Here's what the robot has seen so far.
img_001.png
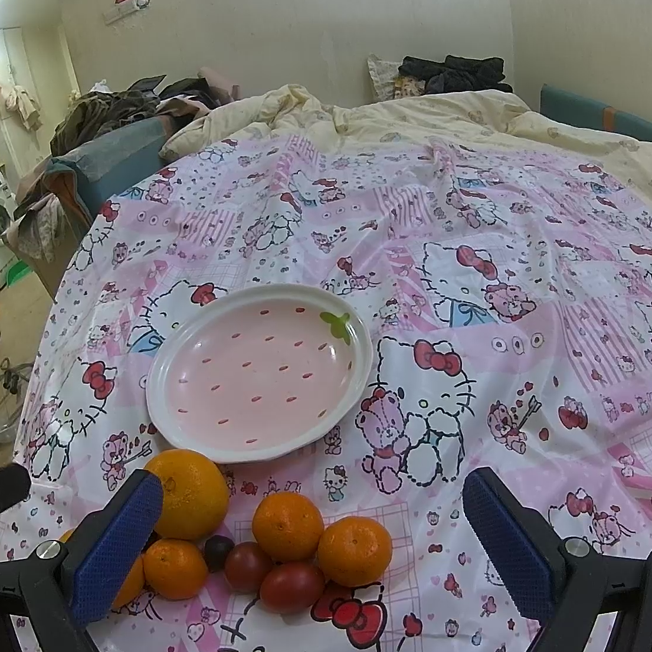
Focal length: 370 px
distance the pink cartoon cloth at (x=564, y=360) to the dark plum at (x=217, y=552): 31.7 cm.
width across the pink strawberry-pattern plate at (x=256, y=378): 19.7 cm.
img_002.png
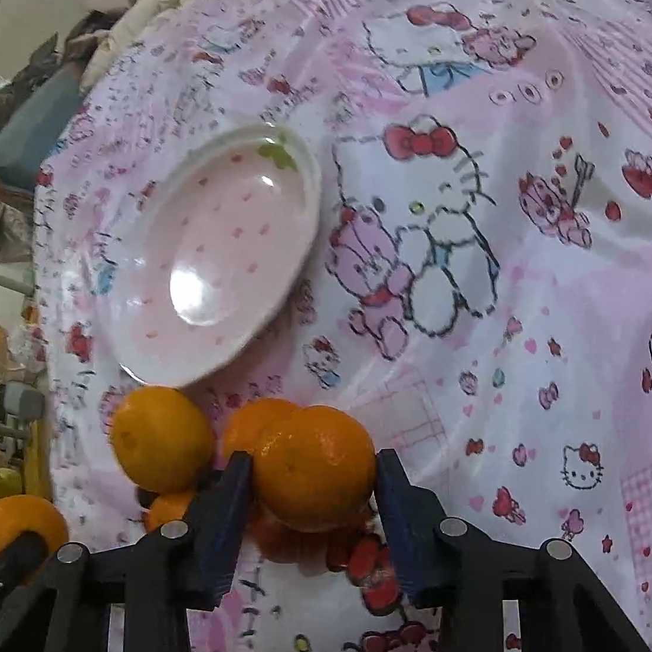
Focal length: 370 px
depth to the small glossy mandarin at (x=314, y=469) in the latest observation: 10.3 cm.
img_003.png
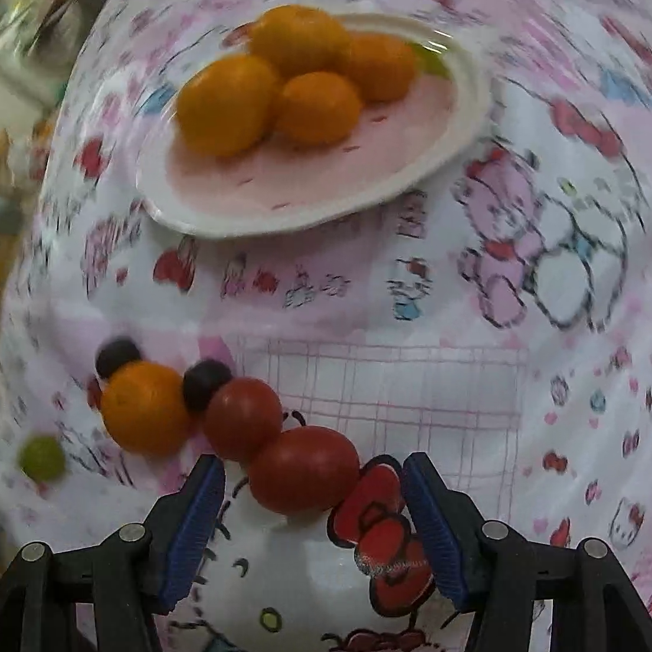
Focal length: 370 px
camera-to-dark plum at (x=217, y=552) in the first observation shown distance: 20.6 cm.
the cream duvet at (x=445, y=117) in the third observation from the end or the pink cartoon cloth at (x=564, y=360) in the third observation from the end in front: The pink cartoon cloth.
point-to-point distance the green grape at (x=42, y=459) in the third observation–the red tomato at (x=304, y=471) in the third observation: 15.3 cm.
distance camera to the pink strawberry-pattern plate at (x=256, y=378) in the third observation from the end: 32.4 cm.
